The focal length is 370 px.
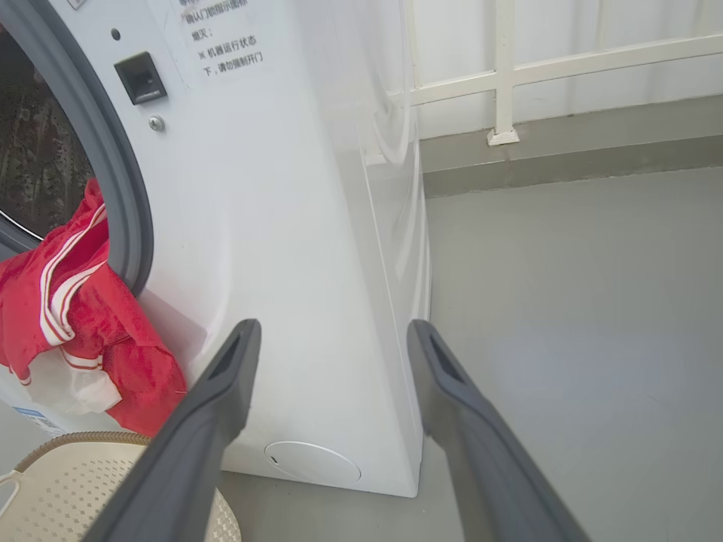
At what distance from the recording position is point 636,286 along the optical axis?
0.567 m

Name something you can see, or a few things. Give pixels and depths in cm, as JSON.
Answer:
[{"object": "round cap", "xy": [313, 461], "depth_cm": 35.6}, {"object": "white railing", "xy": [504, 74], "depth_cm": 76.0}]

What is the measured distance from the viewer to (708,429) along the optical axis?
1.335 ft

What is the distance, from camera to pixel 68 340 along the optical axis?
25.9cm

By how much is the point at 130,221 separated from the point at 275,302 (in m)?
0.106

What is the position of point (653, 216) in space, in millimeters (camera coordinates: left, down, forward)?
(-494, -93, 669)

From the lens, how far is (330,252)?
18.6 centimetres

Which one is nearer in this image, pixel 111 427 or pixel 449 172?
pixel 111 427

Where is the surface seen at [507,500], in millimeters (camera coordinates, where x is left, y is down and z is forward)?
(-23, 37, 61)

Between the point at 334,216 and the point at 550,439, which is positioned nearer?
the point at 334,216

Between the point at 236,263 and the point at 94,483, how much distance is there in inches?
16.88

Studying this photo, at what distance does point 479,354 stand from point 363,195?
0.400 m

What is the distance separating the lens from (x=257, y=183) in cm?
16.9

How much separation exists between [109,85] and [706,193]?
89.1 centimetres

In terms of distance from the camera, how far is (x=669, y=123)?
0.771 m

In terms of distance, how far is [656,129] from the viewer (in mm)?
762

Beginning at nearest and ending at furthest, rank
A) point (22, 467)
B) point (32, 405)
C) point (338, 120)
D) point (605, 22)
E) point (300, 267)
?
1. point (338, 120)
2. point (300, 267)
3. point (22, 467)
4. point (32, 405)
5. point (605, 22)

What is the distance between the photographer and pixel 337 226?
17.6 centimetres
